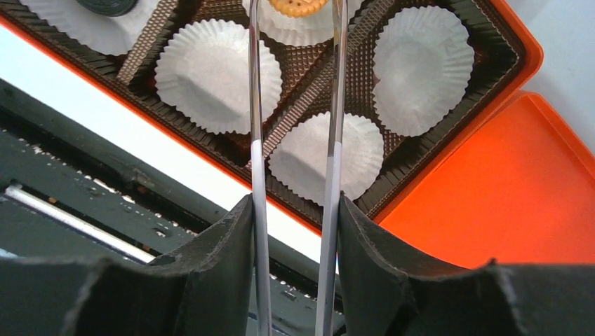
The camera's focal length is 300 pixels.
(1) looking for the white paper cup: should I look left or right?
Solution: left
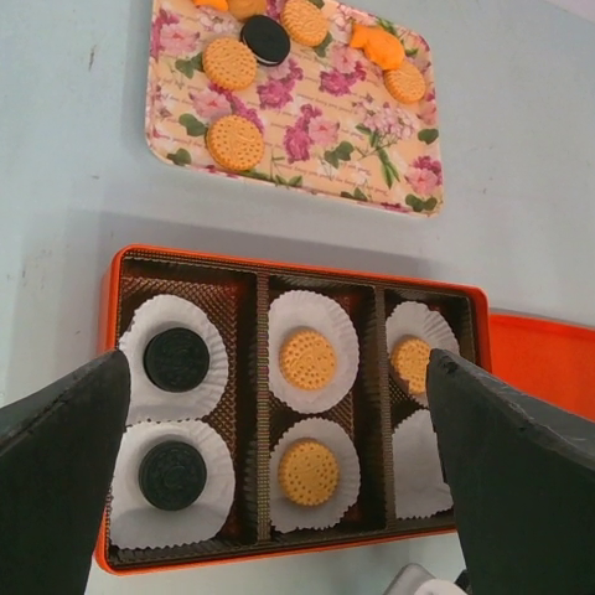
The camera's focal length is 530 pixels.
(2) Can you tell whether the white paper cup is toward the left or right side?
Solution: left
